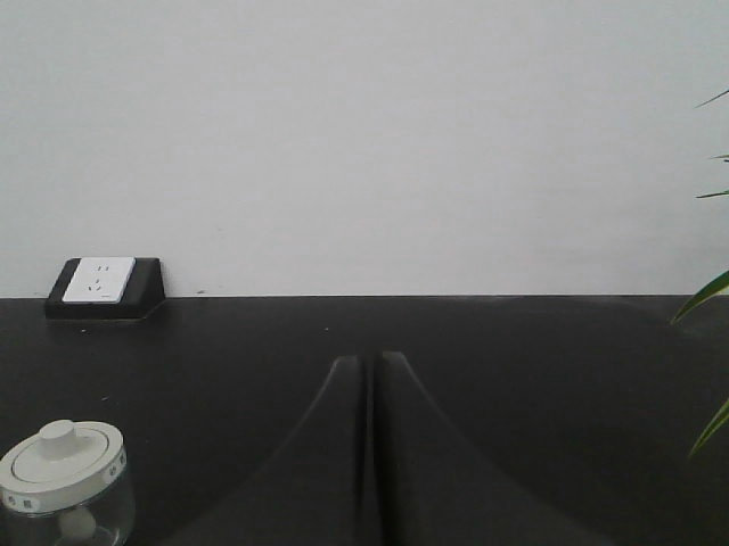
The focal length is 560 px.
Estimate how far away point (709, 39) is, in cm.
77.0
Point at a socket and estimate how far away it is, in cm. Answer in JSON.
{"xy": [99, 279], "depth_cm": 85.9}
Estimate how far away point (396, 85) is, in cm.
79.9
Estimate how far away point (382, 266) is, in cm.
88.9
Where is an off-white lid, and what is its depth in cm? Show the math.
Position in the image: (64, 465)
Opposite edges: (53, 422), (69, 506)
Apparent size = √((69 - 53)² + (506 - 422)²) = 86 px
Actual size ≈ 6.1 cm
Depth = focal length × actual size / apparent size = 560 × 6.1 / 86 = 39.7 cm
